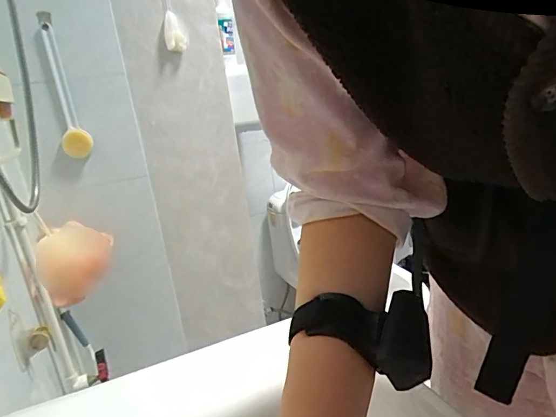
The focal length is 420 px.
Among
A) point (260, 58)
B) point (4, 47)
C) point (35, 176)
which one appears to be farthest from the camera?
point (35, 176)

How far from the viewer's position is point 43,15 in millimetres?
1065

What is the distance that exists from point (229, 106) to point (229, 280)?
1.903 ft

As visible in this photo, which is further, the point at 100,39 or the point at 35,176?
the point at 100,39

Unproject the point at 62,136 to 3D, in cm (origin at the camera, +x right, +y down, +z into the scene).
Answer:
(-61.4, -20.4, 118.9)

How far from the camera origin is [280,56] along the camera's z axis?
0.291 m

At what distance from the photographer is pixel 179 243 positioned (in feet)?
4.420

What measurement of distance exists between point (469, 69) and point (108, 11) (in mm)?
1218

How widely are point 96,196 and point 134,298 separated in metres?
0.348

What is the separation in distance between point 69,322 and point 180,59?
2.746 feet

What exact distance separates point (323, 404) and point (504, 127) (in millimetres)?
194

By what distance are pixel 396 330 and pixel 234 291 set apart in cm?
119.3

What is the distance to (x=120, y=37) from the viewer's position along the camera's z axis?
1.158 metres

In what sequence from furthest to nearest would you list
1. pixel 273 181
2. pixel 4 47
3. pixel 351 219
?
pixel 273 181 > pixel 4 47 > pixel 351 219

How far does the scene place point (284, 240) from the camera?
1660mm

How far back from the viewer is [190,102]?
50.20 inches

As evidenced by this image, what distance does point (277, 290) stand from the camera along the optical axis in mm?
1777

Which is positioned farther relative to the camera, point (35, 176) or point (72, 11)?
point (72, 11)

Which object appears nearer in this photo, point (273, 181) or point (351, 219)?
point (351, 219)

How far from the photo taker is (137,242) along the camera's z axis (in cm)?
124.6

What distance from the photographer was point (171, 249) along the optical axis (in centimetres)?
134.3

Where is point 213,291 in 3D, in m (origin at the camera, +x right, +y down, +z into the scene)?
(-0.221, 0.283, 1.425)

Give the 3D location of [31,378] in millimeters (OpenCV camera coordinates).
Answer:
(-525, 361, 886)
